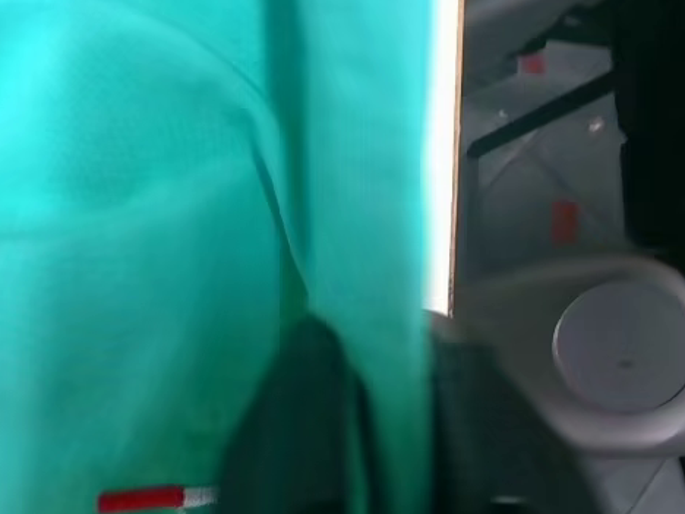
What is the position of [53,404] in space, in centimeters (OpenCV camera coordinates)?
(-5.2, 2.7, 10.1)

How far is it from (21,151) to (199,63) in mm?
37

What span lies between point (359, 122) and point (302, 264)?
0.078 feet

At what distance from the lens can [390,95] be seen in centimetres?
8.1

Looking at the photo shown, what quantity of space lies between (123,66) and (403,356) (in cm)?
7.5

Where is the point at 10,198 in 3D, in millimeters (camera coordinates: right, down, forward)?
(-61, -11, 104)

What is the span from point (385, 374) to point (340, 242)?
0.81 inches

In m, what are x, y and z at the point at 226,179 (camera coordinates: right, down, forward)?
(-0.021, -0.014, 0.104)

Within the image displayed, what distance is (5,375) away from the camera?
0.101 meters

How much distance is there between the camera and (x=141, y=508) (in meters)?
0.099

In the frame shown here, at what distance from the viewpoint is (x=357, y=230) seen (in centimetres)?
8.2

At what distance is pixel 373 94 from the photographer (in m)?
0.082

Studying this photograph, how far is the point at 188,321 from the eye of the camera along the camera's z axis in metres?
0.103

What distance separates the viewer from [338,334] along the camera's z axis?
79 mm

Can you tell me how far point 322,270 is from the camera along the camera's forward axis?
86 mm

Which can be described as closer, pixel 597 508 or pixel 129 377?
pixel 597 508

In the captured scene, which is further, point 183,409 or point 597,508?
point 183,409

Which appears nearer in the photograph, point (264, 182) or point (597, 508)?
point (597, 508)

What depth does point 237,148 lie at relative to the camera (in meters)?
0.104

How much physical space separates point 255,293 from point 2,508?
0.060 meters
